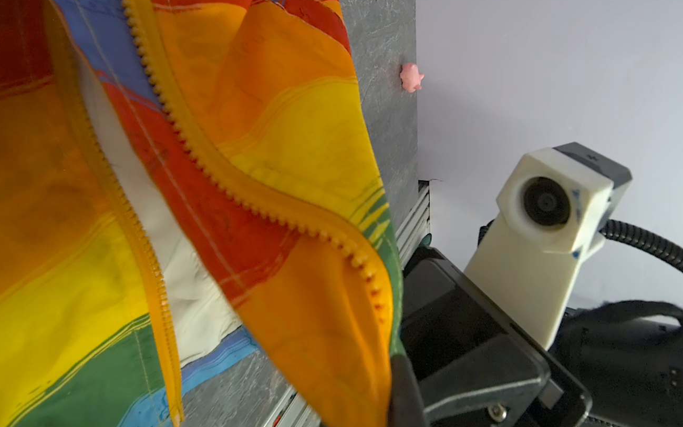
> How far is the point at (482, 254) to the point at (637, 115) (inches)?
22.3 in
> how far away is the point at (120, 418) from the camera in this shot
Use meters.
0.204 m
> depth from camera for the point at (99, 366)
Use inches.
7.2 in
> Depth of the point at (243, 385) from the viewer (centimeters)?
30.2 cm
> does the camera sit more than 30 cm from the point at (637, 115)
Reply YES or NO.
YES
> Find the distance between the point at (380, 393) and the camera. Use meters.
0.076 m
